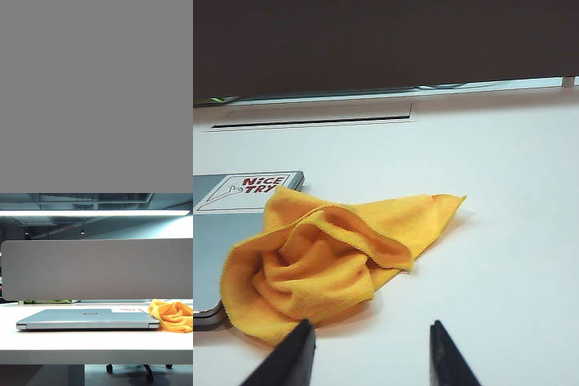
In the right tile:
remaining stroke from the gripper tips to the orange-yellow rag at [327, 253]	6.7 in
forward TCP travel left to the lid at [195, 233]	8.6 in
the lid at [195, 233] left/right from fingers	left: 8.0 in
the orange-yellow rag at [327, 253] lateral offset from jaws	left: 2.4 in
